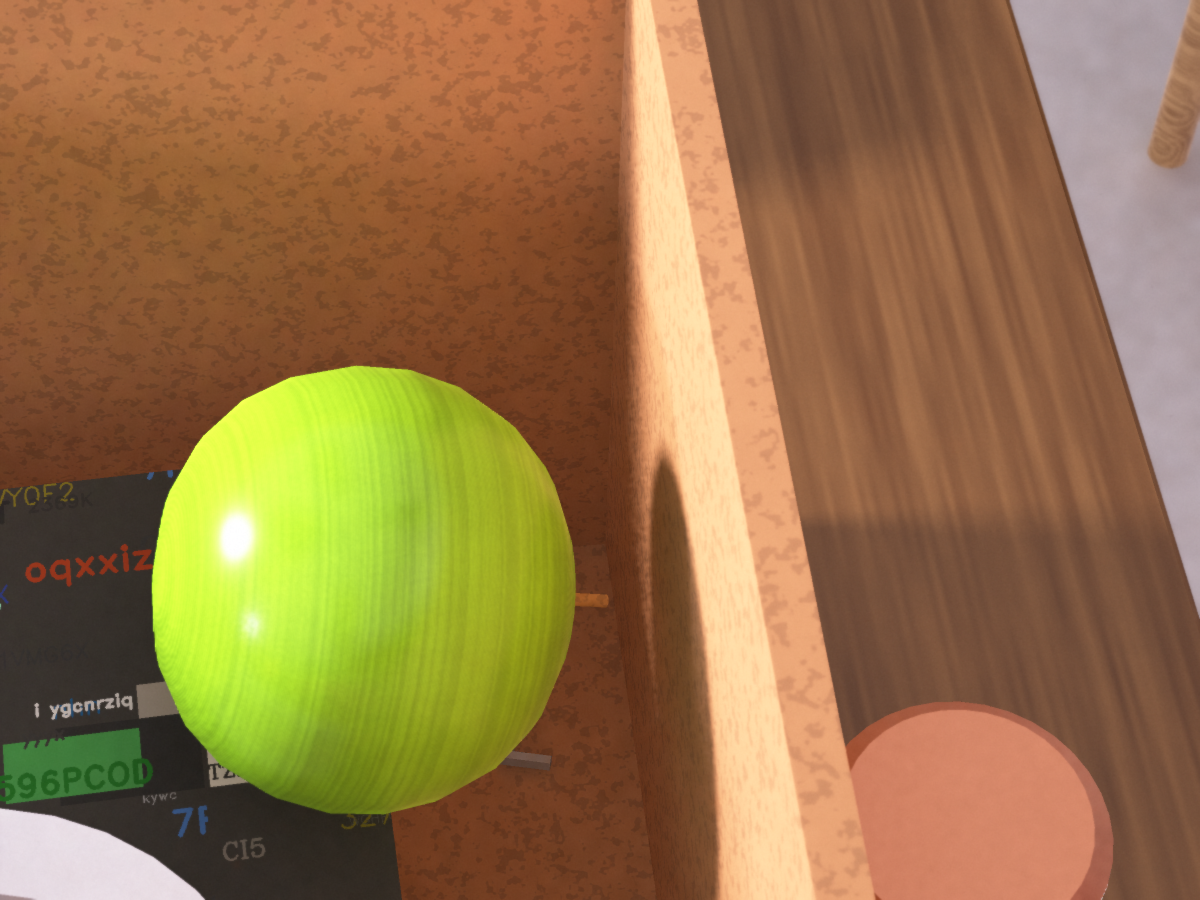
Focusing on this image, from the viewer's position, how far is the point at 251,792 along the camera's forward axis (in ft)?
1.66

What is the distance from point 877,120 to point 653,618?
0.24 m

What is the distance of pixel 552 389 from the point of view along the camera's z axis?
1.939ft

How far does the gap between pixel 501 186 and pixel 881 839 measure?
0.16 meters

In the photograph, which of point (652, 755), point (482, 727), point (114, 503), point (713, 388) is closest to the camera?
point (713, 388)

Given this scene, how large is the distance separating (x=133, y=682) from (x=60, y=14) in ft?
0.44

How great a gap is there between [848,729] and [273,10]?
23.6 centimetres

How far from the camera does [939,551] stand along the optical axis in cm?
65.1

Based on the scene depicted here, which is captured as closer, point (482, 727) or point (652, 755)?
point (482, 727)

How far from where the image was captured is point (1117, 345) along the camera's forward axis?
1.69 m

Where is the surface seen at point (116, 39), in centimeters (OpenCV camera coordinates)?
(-9.1, -7.7, 48.4)

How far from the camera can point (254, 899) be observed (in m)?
0.50

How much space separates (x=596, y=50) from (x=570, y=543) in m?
0.10

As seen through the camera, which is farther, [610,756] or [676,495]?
[610,756]

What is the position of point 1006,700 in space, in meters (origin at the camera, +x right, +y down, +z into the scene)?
(0.099, 0.061, 0.626)

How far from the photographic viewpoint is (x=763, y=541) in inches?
15.28

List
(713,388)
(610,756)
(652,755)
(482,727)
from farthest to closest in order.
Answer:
(610,756)
(652,755)
(482,727)
(713,388)

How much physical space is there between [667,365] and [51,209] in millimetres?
135

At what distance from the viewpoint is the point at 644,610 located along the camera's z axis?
1.838 feet

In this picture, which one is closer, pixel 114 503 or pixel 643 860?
pixel 114 503

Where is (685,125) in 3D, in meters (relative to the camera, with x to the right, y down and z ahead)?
(0.014, -0.055, 0.436)

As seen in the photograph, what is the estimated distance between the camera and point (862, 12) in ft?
2.49

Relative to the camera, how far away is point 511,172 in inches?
20.80
